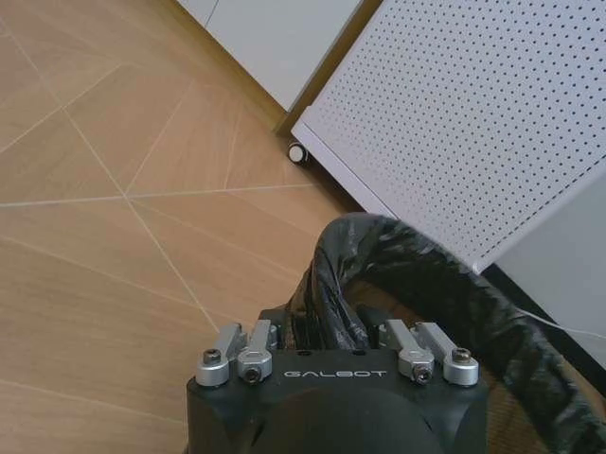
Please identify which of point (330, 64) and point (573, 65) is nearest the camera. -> Point (573, 65)
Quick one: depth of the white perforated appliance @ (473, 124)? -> 0.733 m
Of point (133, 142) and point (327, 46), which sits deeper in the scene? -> Point (327, 46)
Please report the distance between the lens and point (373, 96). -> 0.837 m
